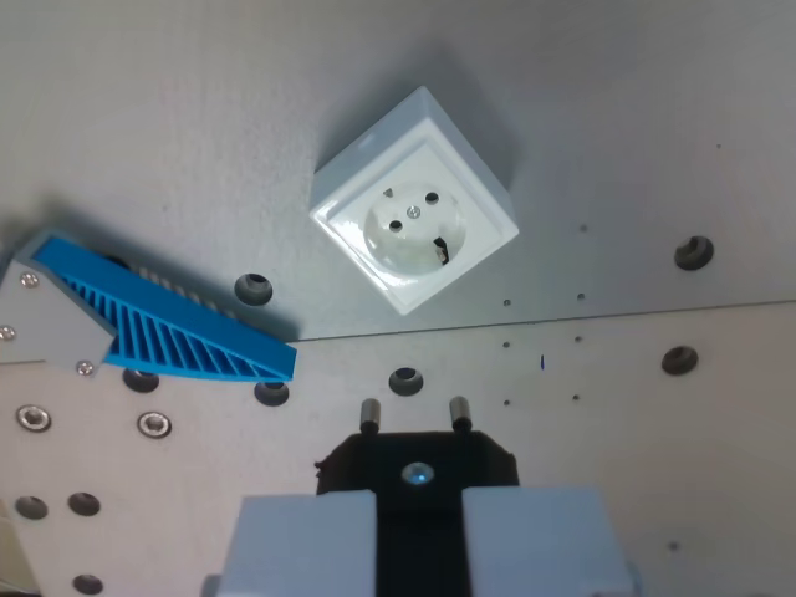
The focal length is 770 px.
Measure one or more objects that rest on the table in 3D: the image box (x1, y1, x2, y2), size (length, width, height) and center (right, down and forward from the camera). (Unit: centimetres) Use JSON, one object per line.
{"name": "white power socket", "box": [311, 87, 519, 315], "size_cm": [6.1, 6.1, 4.9], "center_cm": [0.7, -4.2, 31.6]}

